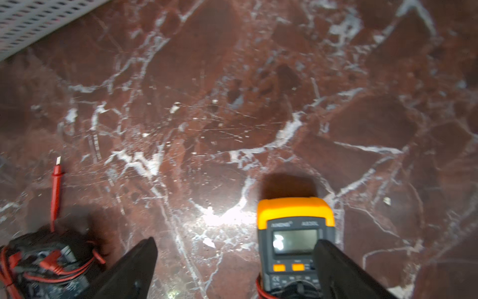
After a horizontal flip of this photo, the gripper would be on which side of the yellow-and-grey multimeter: left or right? right
In the camera view, is neither 'the gripper is left of the yellow-and-grey multimeter' nor 'the yellow-and-grey multimeter is right of the gripper' false? yes
